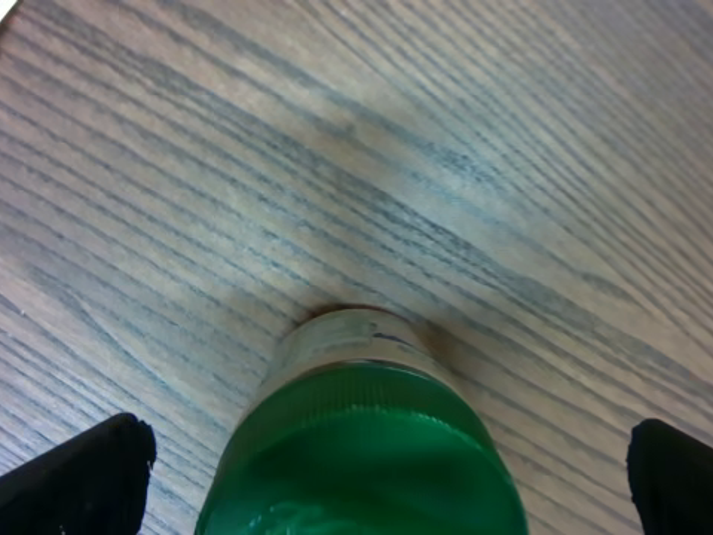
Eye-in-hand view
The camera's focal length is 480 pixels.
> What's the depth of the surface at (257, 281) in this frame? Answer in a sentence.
It's about 169 millimeters away.
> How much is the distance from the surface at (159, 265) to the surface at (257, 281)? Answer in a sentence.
The distance is about 33 millimeters.
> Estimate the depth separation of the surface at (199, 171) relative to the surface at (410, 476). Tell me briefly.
84 millimeters more distance.
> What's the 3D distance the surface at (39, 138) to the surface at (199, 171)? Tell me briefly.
roughly 51 millimeters
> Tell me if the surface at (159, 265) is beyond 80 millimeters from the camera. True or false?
True
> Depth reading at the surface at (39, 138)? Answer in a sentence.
The surface at (39, 138) sits about 163 millimeters away.
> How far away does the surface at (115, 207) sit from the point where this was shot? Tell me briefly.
Close to 166 millimeters.
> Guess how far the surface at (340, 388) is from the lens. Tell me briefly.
92 millimeters, roughly.
